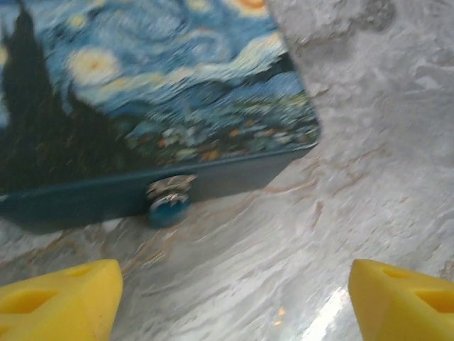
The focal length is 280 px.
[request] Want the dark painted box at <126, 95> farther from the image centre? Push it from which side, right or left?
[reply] right
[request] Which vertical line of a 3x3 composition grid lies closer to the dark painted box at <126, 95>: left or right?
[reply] left
